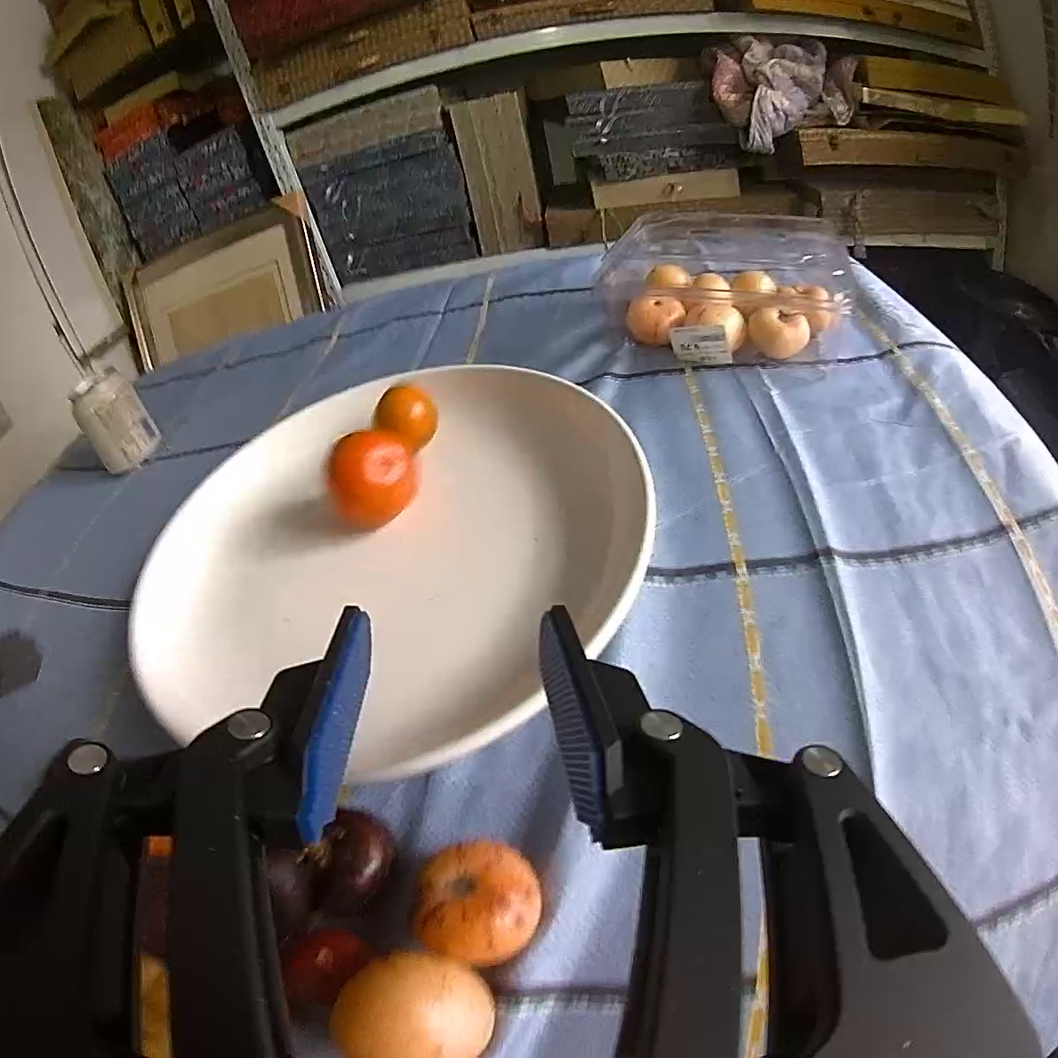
(1) If a grasp were aimed at the exact centre of this view, on which side of the gripper would the tomato @ x=370, y=466 be, left or right?
Solution: left
(2) If the tomato @ x=370, y=466 must leave the photo by the nearest side, which way does it travel, left or right?
Solution: left
